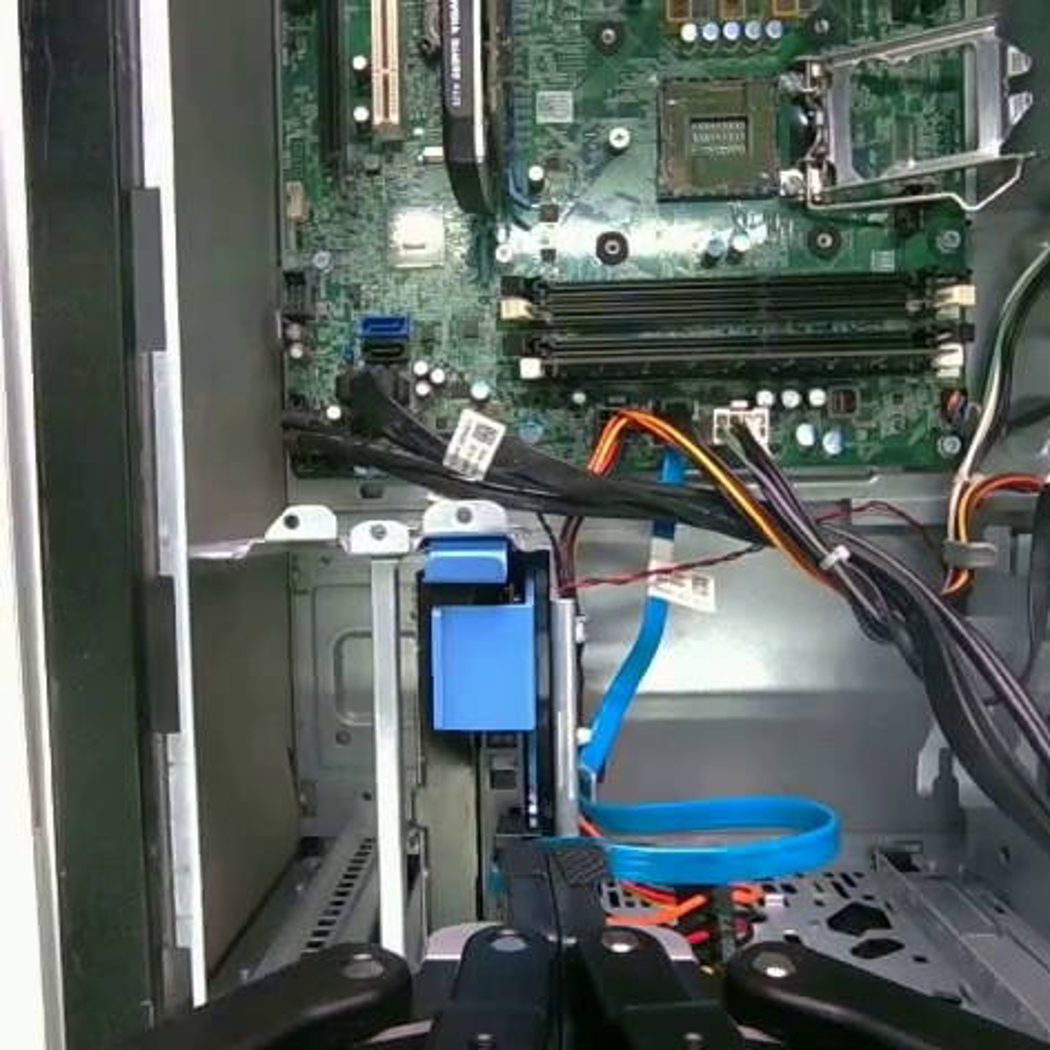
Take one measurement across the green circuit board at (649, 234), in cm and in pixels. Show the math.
Physical size: about 24.5 cm
Edges: (283, 234), (966, 234)
Size in the image = 966 - 283 = 683 px
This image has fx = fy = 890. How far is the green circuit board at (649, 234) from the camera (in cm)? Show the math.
Distance = focal length * physical size / size in the image = 890 * 24.5 / 683 = 31.9 cm
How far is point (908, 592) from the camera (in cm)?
25.5
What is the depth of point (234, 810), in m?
0.260
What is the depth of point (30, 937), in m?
0.360
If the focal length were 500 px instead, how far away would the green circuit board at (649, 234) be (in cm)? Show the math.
Distance = focal length * physical size / size in the image = 500 * 24.5 / 683 = 17.9 cm
